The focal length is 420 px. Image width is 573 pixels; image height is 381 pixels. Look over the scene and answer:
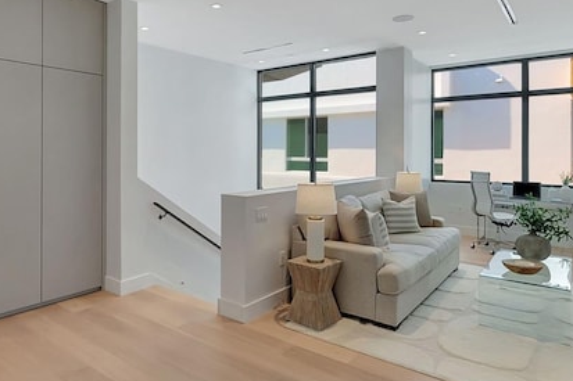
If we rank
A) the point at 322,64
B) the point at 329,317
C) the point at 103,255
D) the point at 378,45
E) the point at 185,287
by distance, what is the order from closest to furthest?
the point at 329,317 < the point at 103,255 < the point at 185,287 < the point at 378,45 < the point at 322,64

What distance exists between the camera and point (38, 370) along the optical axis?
8.68 ft

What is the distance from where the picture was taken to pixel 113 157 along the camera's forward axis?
4.07m

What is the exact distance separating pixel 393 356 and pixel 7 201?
332cm

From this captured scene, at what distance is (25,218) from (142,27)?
2.81m

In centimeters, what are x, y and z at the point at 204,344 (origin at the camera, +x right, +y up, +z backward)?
(-62, -114, -311)

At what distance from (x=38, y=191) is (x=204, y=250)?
234 centimetres

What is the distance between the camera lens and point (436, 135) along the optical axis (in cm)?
792

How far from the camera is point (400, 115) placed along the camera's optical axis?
632 cm

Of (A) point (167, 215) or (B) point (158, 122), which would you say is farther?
(B) point (158, 122)

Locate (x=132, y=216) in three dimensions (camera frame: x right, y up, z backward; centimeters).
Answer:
(-156, -26, -413)

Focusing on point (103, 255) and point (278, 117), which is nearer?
point (103, 255)

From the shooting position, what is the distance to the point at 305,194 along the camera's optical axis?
3.55 metres

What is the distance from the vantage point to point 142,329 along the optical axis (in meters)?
3.32

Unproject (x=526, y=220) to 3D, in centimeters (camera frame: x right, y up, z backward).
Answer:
(224, -28, -421)

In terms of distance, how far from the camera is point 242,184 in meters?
8.03

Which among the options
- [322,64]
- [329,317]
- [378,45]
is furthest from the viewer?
[322,64]

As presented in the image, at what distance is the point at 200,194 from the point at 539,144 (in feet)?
18.1

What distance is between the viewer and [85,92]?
394cm

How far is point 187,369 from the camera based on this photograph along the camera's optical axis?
2754mm

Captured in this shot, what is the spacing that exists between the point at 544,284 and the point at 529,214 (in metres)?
0.77

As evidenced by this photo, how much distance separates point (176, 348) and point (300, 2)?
137 inches

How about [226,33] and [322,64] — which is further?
[322,64]
